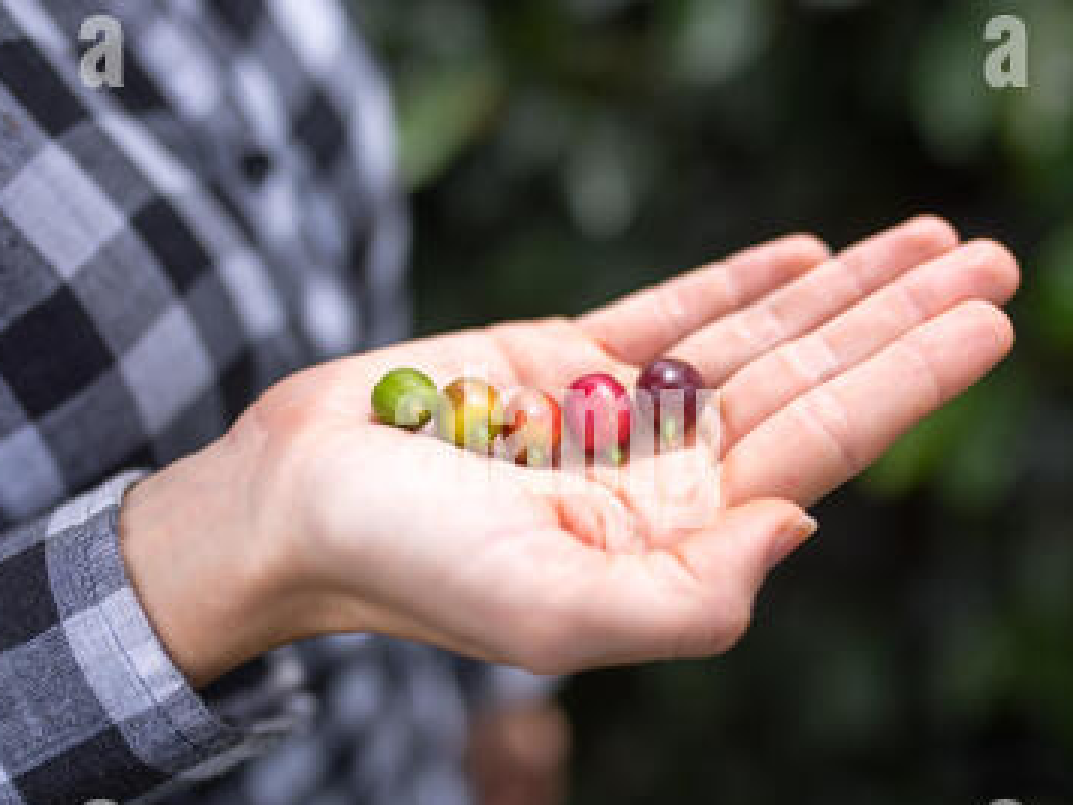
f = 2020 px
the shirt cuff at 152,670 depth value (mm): 470
